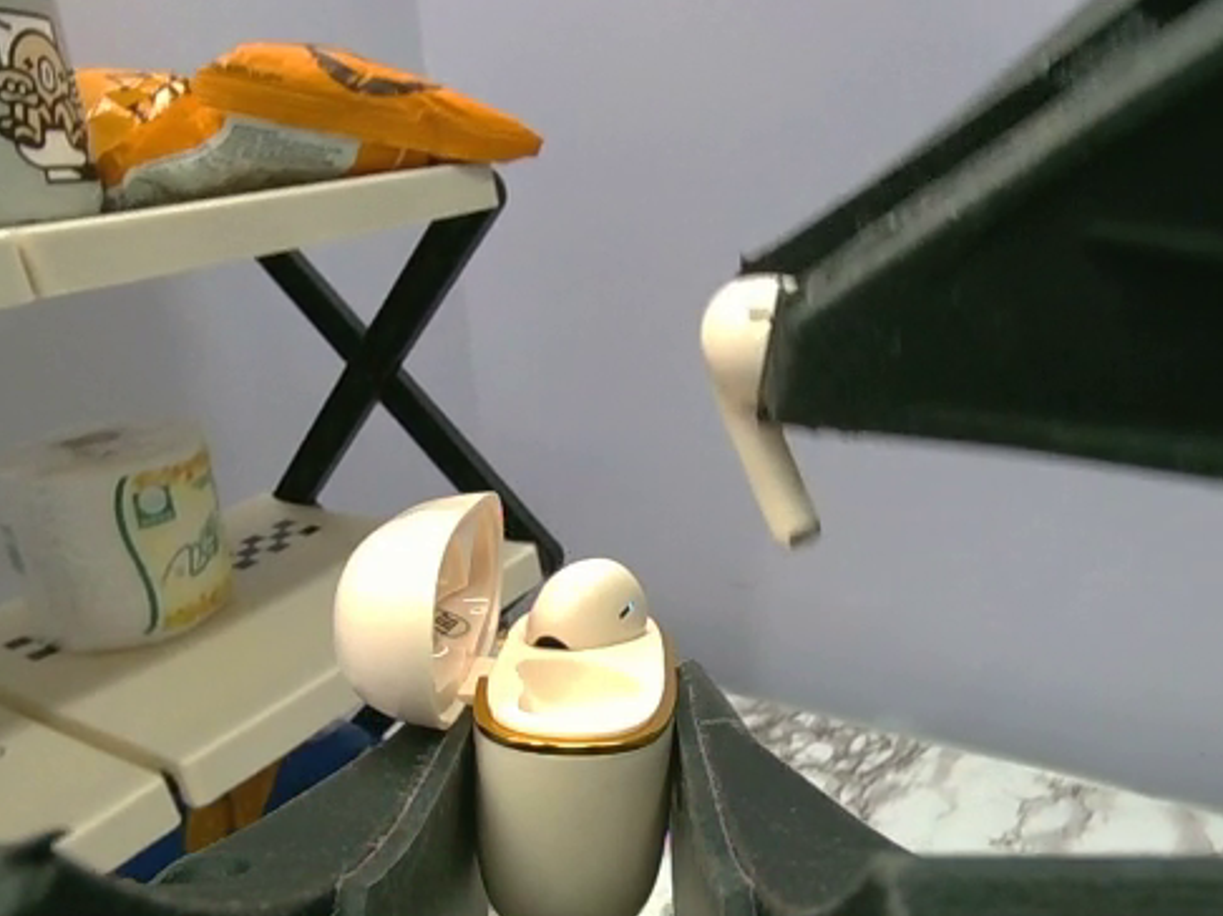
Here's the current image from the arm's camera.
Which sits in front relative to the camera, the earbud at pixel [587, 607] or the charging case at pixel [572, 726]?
The charging case
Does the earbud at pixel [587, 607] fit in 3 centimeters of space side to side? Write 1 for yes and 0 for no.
1
